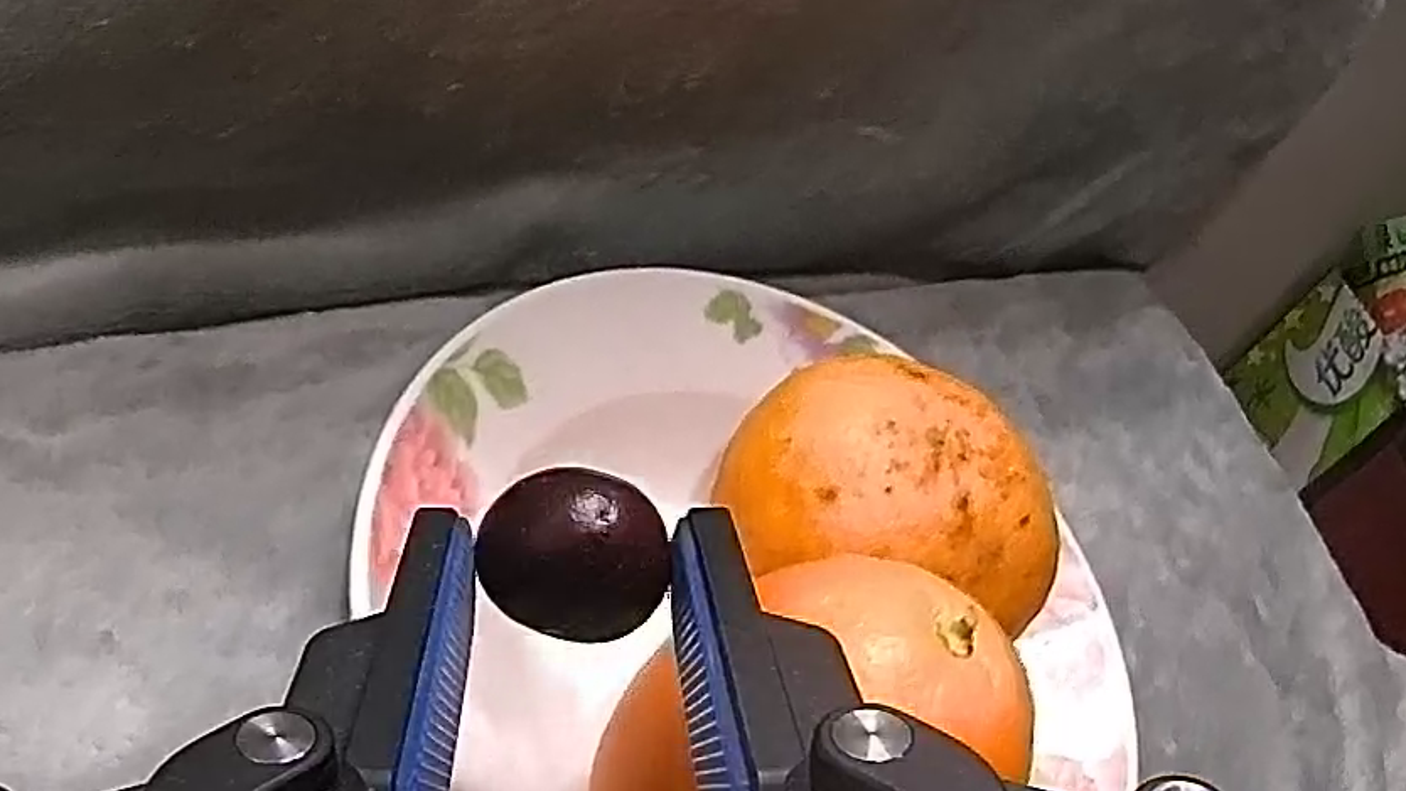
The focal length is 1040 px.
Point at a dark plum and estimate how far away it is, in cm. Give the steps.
Pixel: (574, 579)
Edges: (546, 635), (604, 473)
Size in the image = sqrt((604 - 546)^2 + (635 - 473)^2) = 172 px
True size: about 2.1 cm
Distance from the camera = focal length * true size / size in the image = 1040 * 2.1 / 172 = 12.7 cm
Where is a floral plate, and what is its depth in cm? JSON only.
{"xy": [579, 360], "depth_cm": 22.0}
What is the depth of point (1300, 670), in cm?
27.7
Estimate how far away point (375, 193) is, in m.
0.223
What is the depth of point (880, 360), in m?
0.208
